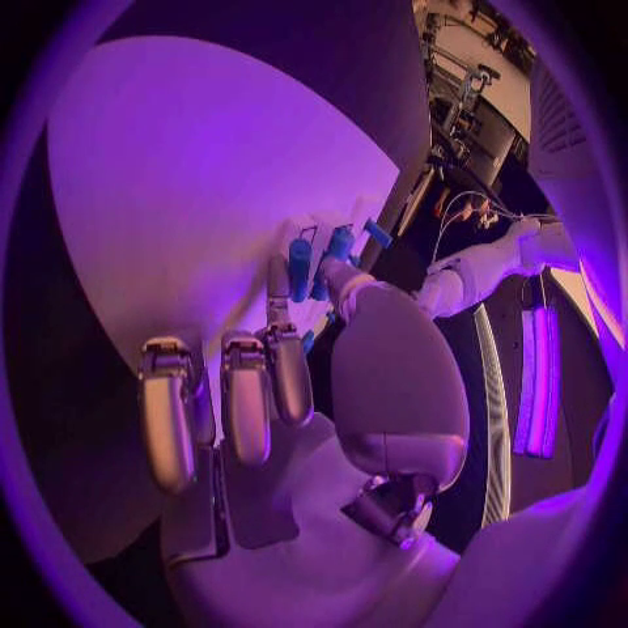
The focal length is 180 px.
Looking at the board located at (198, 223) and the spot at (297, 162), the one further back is the spot at (297, 162).
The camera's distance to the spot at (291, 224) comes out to 112 millimetres.
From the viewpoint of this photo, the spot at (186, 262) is 69 millimetres away.
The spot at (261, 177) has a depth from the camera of 77 millimetres.
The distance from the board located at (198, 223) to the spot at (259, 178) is 35 millimetres.
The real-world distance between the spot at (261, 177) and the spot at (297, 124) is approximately 30 millimetres.
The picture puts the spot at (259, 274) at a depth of 122 millimetres.
